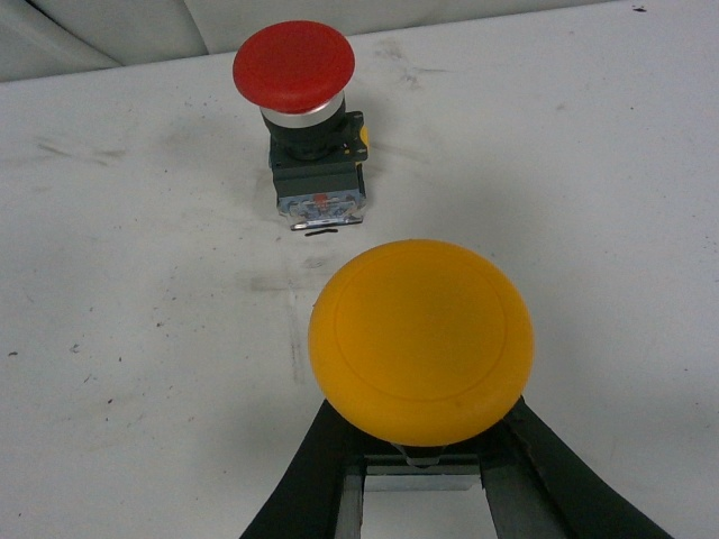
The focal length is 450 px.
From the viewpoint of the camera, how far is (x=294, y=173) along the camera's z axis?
0.166m

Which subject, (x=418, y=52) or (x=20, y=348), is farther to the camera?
(x=418, y=52)

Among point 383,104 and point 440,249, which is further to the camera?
point 383,104

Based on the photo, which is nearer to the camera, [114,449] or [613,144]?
[114,449]

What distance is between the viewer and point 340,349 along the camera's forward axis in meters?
0.069

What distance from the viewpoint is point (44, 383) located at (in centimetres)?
17.3

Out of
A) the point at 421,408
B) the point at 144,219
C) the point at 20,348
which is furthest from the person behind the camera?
the point at 144,219

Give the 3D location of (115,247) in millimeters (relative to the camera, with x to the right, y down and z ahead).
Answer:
(-110, -12, 200)

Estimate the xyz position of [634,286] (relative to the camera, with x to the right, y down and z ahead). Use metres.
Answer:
(0.109, 0.005, 0.176)

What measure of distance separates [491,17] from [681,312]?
7.50 inches

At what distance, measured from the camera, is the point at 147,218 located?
0.675 feet

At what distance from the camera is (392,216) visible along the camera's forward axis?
198mm

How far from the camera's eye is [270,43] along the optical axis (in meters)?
0.141

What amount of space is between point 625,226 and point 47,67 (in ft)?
1.009

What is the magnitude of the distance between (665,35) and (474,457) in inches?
10.54

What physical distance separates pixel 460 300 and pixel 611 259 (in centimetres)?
14.0

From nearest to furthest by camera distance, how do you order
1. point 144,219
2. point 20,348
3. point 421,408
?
1. point 421,408
2. point 20,348
3. point 144,219

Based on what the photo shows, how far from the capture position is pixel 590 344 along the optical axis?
0.167 m

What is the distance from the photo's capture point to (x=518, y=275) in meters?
0.181

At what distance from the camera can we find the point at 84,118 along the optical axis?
23.9 cm

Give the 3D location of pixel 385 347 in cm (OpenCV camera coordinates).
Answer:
(0.4, 1.1, 6.9)

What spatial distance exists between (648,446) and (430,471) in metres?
0.101

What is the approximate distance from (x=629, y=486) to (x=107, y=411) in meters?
0.185
